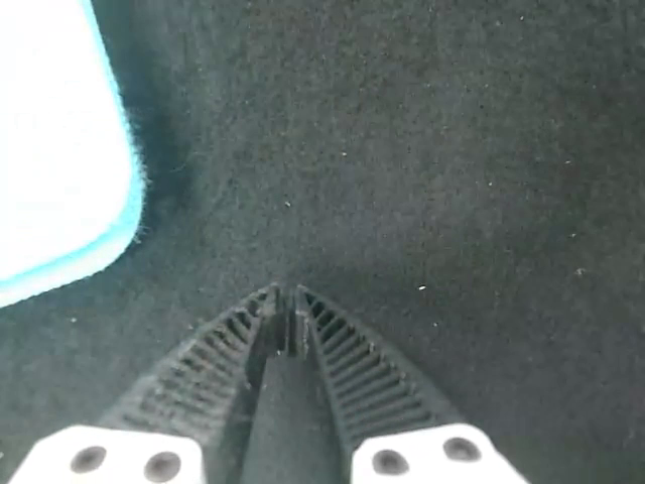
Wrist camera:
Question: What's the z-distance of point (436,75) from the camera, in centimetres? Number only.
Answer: 14.6

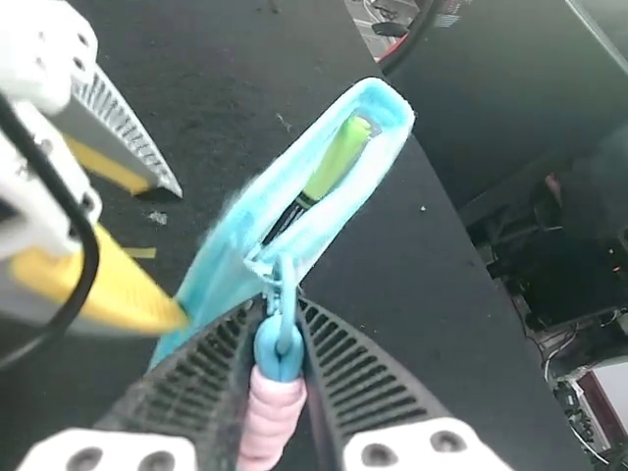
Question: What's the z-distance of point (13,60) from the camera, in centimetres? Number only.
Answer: 11.9

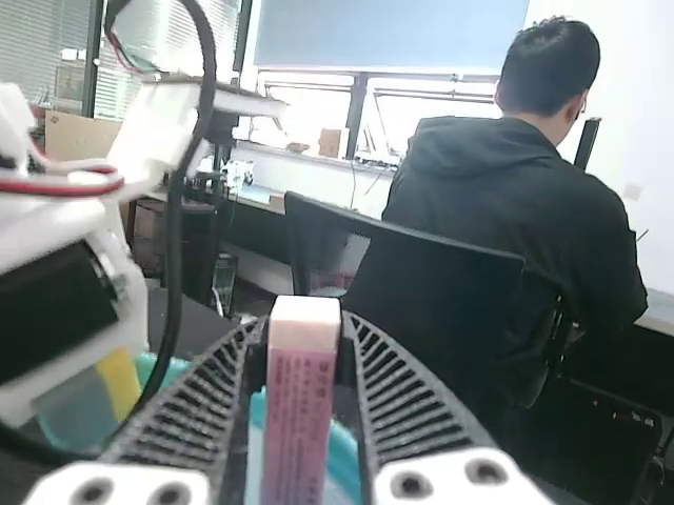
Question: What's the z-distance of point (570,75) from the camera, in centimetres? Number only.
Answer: 73.3

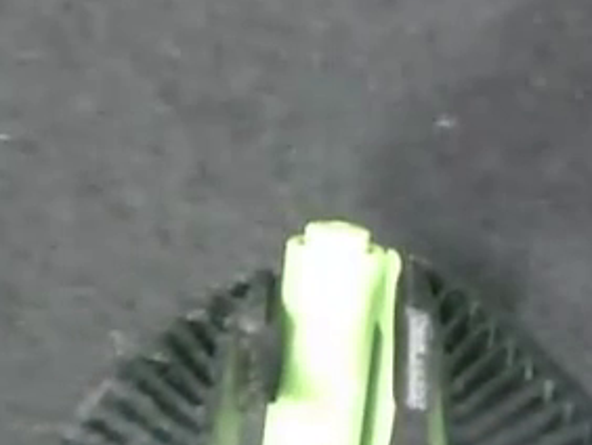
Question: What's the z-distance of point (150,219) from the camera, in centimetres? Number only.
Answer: 14.2

